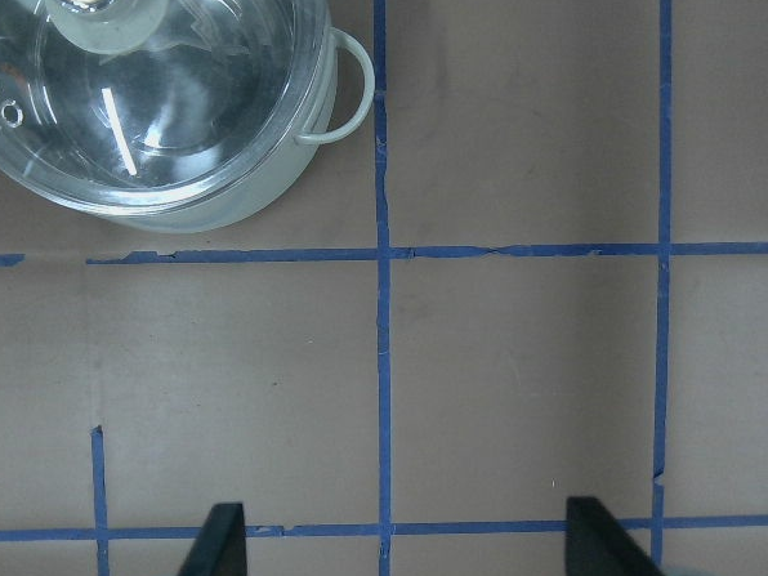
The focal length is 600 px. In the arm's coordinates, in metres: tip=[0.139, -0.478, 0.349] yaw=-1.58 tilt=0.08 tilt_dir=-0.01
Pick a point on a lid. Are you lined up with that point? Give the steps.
Lid: at (121, 103)
Where the gripper would land: (374, 367)
Gap right in the picture ≈ -0.177 m
Gap up in the picture ≈ 0.199 m
Picture right, in the arm's axes = (cos(yaw), sin(yaw)) = (cos(-1.58), sin(-1.58)) = (-0.009, -1.000)
Picture up, in the arm's axes = (-sin(yaw), cos(yaw)) = (1.000, -0.009)
Move = gap right × picture right + gap up × picture up = -0.177 × (-0.009, -1.000) + 0.199 × (1.000, -0.009) = (0.201, 0.175) m
Goal = tip + move = (0.139, -0.478) + (0.201, 0.175) = (0.340, -0.303) m
Distance to move = √(0.201² + 0.175²) = 0.267 m
Lined up (within 0.02 m)? 0.267 ≥ 0.02, so no
